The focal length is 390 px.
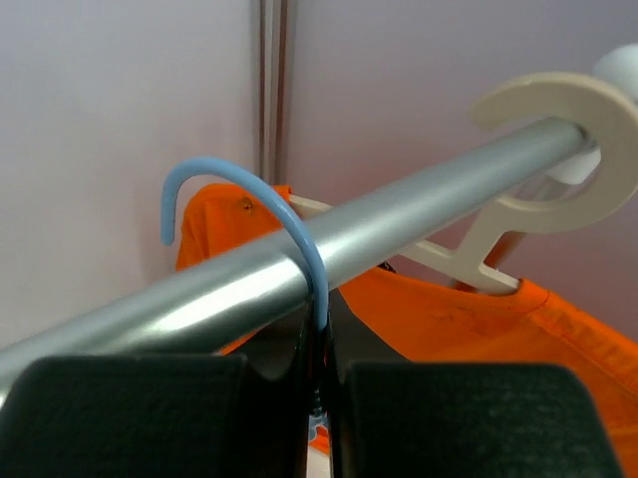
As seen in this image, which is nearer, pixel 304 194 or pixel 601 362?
pixel 601 362

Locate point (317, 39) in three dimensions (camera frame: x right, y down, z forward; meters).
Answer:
(-0.006, -0.197, 0.378)

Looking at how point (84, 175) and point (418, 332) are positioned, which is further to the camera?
point (84, 175)

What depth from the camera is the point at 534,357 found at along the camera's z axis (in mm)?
251

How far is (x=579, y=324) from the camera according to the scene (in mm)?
225

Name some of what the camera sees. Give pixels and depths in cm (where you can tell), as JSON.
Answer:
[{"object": "cream hanger", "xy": [558, 100]}, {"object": "rail", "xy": [399, 214], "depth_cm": 11.1}, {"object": "orange t-shirt", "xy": [478, 319], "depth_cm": 25.5}, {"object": "light blue hanger hook", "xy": [249, 189]}]

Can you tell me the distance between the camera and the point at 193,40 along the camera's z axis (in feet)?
1.11

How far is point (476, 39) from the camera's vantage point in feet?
0.93

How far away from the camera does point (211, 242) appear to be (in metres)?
0.32

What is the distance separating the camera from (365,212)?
4.20 inches

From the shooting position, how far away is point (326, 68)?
0.39m

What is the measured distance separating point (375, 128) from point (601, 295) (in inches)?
9.73

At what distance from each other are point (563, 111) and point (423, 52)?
192 millimetres

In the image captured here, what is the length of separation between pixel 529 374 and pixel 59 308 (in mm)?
480

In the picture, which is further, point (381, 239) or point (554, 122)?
point (554, 122)

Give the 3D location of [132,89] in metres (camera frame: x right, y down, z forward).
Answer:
(-0.161, -0.128, 0.324)

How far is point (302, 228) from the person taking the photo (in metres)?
0.10

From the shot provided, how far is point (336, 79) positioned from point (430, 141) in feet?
0.38
